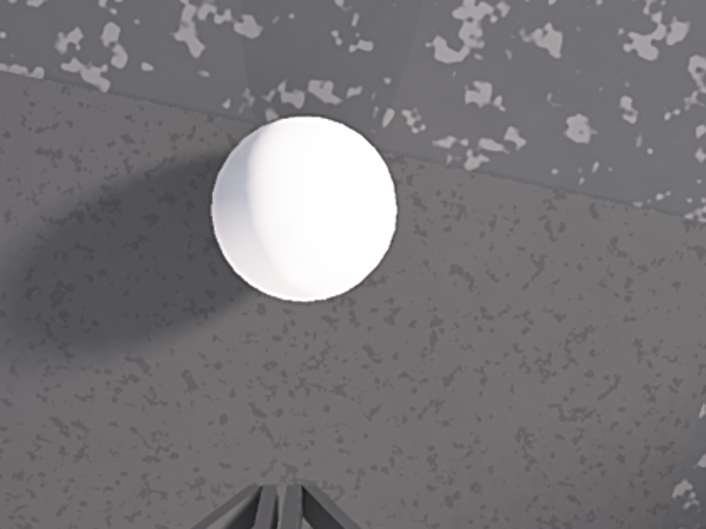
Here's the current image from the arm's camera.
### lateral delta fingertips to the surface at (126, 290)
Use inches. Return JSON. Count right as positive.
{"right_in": -1.9}

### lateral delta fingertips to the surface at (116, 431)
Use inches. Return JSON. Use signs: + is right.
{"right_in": -2.1}

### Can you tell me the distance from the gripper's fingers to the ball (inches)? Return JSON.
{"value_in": 3.3}

